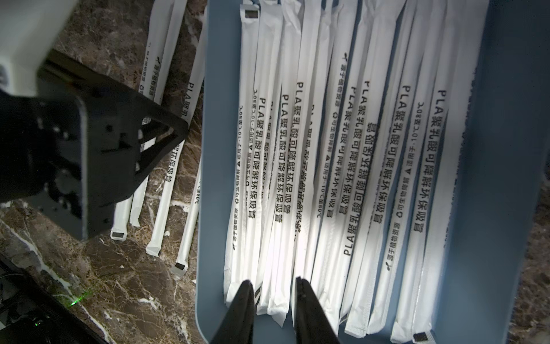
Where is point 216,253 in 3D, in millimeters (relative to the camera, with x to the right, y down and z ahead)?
(-46, 60, 161)

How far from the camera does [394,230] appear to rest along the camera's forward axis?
0.459ft

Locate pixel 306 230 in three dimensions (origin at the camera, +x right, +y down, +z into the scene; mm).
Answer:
(27, 40, 153)

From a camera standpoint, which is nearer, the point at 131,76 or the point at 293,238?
the point at 293,238

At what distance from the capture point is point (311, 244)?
15.4 centimetres

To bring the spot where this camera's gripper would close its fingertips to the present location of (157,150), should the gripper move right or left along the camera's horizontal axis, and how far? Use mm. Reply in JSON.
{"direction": "left", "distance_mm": 88}

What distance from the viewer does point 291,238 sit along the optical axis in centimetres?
15.5

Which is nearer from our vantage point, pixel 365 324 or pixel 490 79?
pixel 490 79

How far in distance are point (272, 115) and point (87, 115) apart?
0.108m

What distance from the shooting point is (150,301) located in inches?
8.34

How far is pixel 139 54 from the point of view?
0.194m

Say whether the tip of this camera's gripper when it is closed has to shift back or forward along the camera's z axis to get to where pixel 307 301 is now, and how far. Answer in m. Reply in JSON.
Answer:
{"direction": "back", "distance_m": 0.019}

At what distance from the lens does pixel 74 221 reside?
9.7 cm

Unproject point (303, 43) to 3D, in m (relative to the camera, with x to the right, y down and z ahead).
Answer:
(0.023, -0.091, 0.142)

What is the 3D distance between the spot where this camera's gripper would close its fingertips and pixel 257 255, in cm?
6.8

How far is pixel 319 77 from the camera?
0.469 ft

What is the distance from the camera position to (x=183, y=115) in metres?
0.182

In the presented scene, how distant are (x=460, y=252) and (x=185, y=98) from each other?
242 mm

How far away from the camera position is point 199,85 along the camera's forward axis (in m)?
0.176

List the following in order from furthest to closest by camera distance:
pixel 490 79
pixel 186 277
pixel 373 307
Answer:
pixel 186 277
pixel 373 307
pixel 490 79

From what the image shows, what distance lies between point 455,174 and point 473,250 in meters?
0.046

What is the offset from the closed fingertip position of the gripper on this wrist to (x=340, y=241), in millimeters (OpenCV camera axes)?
(52, -4, 53)

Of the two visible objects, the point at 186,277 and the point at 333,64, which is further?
the point at 186,277

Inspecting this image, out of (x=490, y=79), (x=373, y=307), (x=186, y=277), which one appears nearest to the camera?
(x=490, y=79)

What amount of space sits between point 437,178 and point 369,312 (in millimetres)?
105

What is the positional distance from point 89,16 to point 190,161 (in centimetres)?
18.6

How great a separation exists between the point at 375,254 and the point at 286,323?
9.5 centimetres
